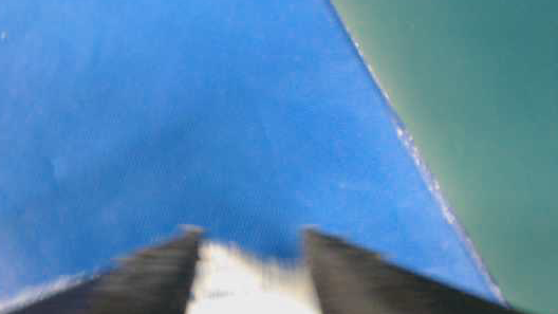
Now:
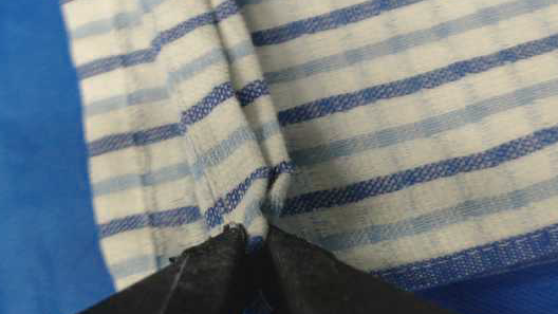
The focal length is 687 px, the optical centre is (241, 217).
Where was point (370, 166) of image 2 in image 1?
out of view
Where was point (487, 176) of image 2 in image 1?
out of view
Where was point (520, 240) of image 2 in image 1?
out of view
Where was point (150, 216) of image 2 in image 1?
out of view
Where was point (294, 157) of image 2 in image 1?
out of view
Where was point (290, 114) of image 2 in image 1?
out of view
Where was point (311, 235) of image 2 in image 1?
out of view
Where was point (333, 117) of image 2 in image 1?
out of view
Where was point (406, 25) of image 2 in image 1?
out of view
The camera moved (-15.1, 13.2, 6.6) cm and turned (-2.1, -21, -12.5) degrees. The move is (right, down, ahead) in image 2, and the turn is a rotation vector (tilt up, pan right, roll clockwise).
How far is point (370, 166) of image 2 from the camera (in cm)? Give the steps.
In image 1: out of view, so can't triangulate
Estimated depth: about 19.9 cm
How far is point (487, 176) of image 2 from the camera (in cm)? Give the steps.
In image 1: out of view, so can't triangulate
Estimated depth: about 19.6 cm
